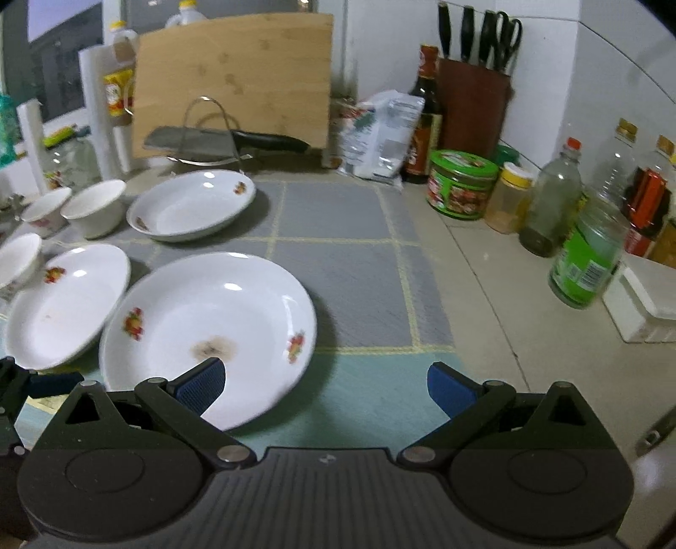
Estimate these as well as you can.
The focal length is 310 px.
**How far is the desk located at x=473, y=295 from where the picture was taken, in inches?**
I'd say 12.2 inches.

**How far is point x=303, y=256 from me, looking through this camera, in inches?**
Estimated at 13.4 inches.

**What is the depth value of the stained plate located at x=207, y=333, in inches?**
Approximately 9.9 inches.

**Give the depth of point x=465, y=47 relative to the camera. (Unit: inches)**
Roughly 15.3 inches from the viewpoint.

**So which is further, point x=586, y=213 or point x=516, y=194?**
point x=516, y=194

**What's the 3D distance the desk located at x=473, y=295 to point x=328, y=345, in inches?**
Somewhere around 6.6 inches.

